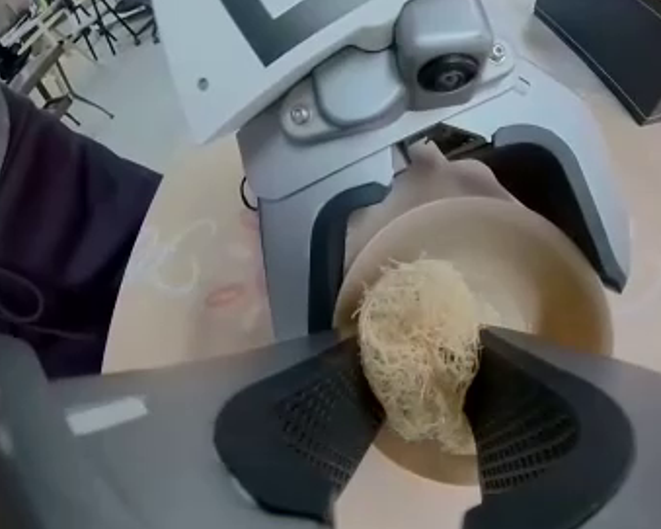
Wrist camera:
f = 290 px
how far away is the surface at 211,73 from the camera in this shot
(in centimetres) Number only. 8.0
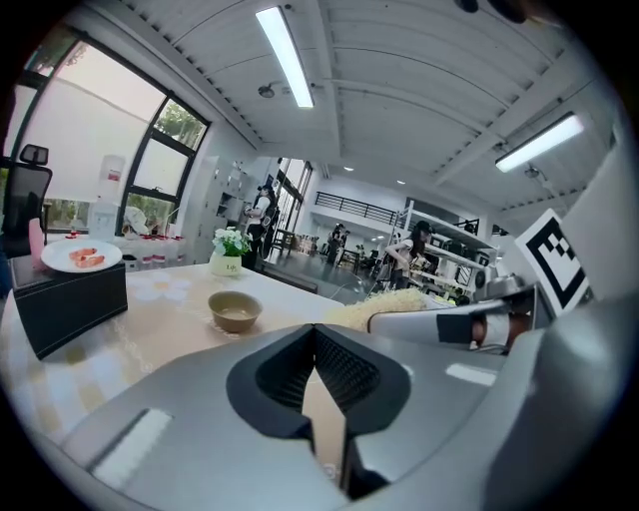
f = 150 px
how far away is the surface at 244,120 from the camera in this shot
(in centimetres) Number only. 214.7
